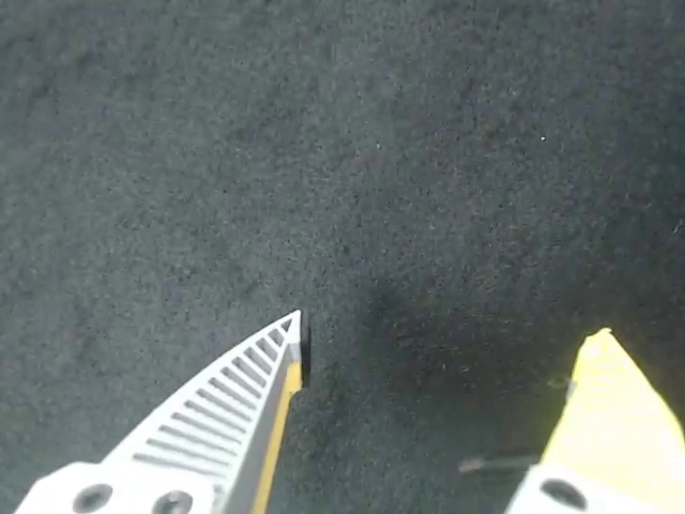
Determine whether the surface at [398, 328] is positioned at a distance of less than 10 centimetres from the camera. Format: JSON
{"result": false}
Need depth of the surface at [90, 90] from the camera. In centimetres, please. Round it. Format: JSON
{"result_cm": 15}
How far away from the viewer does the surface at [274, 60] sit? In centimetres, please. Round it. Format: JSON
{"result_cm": 15}
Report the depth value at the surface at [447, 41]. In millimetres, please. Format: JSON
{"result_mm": 144}
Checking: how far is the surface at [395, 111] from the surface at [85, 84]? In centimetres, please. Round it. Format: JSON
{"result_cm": 10}
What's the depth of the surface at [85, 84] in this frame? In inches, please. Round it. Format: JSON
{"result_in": 6}
